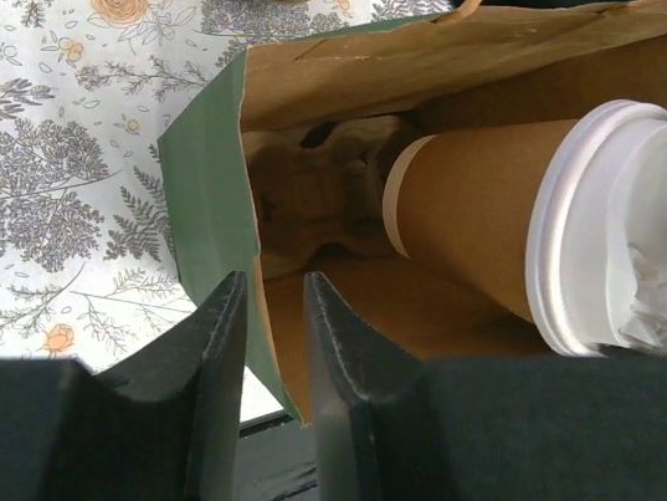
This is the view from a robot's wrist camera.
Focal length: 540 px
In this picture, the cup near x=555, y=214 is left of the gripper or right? right
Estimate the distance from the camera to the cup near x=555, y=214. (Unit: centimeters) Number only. 16.0
